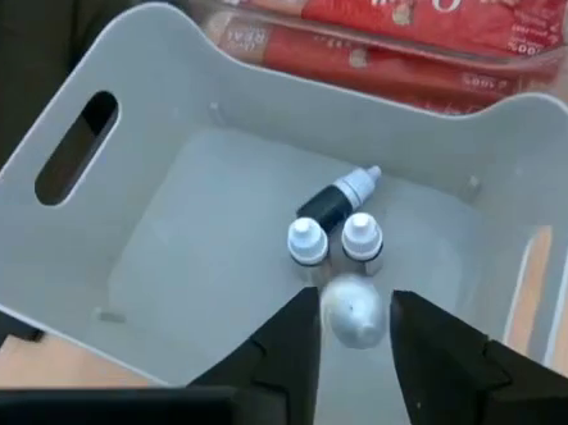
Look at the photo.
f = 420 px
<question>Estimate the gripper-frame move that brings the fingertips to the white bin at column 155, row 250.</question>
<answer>Left by 3.7 inches, down by 1.2 inches, forward by 4.2 inches.</answer>
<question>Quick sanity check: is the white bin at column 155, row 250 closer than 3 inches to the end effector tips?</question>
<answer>No.</answer>
